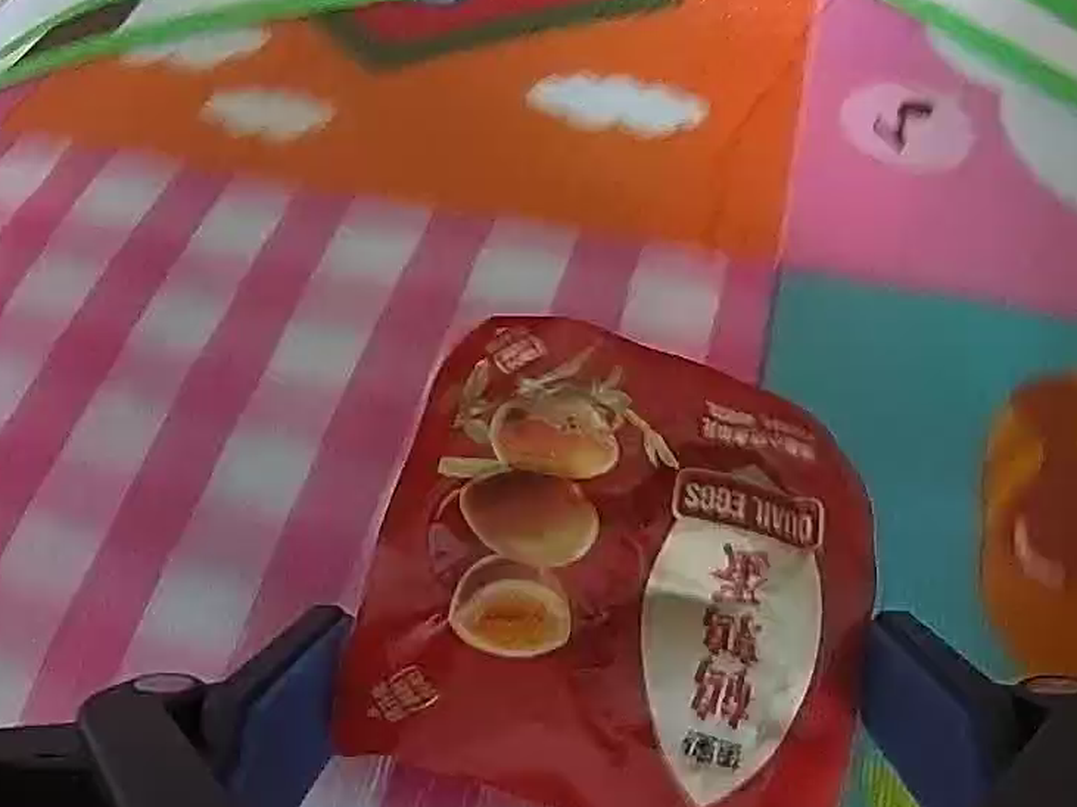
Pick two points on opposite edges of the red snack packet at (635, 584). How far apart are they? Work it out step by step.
Real size ≈ 5.8 cm
Opposite edges: (385, 515), (859, 647)
Apparent size = √((859 - 385)² + (647 - 515)²) = 492 px
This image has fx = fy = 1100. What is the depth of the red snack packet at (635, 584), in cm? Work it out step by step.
Depth = focal length × real size / apparent size = 1100 × 5.8 / 492 = 13.0 cm
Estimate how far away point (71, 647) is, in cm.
16.1
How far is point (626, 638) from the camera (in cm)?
11.8
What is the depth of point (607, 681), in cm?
11.6
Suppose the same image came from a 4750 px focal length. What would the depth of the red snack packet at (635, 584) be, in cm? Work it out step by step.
Depth = focal length × real size / apparent size = 4750 × 5.8 / 492 = 56.0 cm
